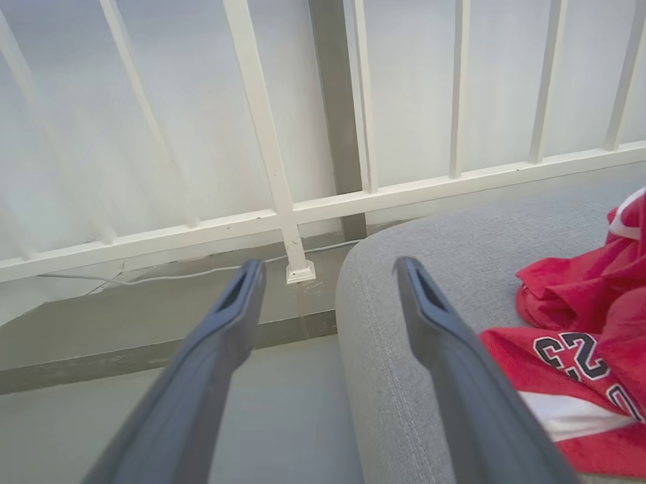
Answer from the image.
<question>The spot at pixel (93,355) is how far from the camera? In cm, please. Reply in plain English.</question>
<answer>About 68.2 centimetres from the camera.</answer>
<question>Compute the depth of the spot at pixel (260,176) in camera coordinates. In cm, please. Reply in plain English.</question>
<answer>That's 90.7 centimetres.</answer>
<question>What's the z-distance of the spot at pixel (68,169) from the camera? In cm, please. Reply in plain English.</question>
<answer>Its depth is about 61.3 centimetres.</answer>
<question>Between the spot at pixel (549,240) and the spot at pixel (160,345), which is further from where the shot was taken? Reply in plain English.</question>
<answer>It's the spot at pixel (160,345).</answer>
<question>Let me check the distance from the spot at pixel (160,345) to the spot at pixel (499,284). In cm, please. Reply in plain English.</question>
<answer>65.9 centimetres</answer>
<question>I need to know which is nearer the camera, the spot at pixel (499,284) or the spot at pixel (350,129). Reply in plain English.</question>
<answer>The spot at pixel (499,284) is the nearer one.</answer>
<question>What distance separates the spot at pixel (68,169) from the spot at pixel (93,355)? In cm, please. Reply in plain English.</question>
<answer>The distance is about 38.6 centimetres.</answer>
